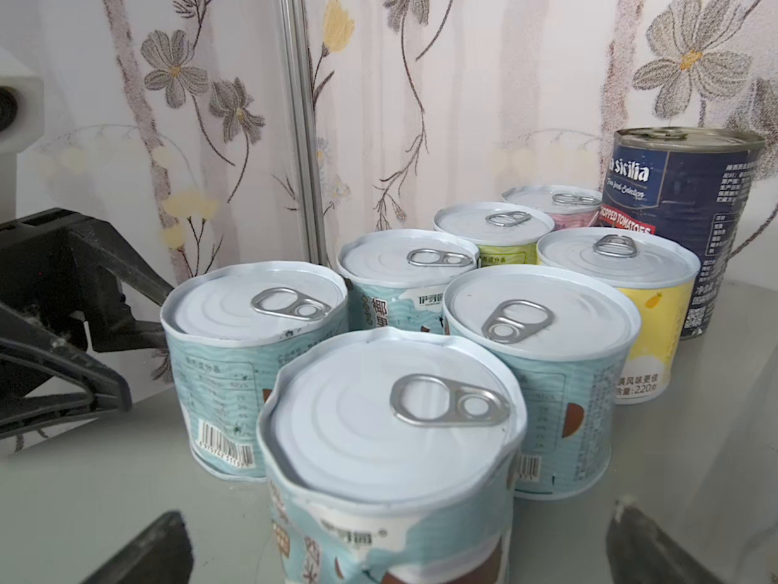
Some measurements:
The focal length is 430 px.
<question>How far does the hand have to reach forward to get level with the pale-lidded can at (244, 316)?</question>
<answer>86 mm</answer>
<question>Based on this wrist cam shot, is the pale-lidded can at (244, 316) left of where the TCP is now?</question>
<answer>Yes</answer>
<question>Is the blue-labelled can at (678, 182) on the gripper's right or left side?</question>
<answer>Right</answer>
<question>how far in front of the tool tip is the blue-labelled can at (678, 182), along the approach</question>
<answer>162 mm</answer>
